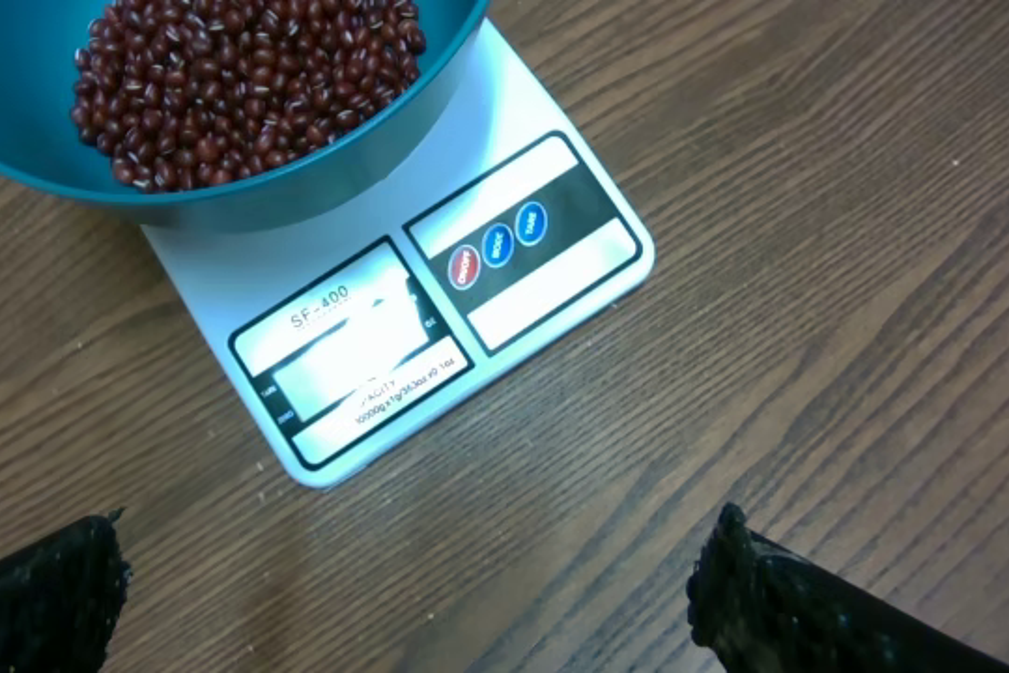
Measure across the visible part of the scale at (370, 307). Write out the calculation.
Physical size ≈ 15.1 cm
Opposite edges: (222, 367), (583, 141)
Apparent size = √((583 − 222)² + (367 − 141)²) = 426 px
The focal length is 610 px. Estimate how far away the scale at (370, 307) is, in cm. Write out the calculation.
Depth = focal length × physical size / apparent size = 610 × 15.1 / 426 = 21.6 cm
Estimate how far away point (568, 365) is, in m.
0.222
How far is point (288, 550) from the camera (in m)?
0.215
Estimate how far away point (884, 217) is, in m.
0.227
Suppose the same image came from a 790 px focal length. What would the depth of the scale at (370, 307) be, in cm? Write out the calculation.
Depth = focal length × physical size / apparent size = 790 × 15.1 / 426 = 28.0 cm
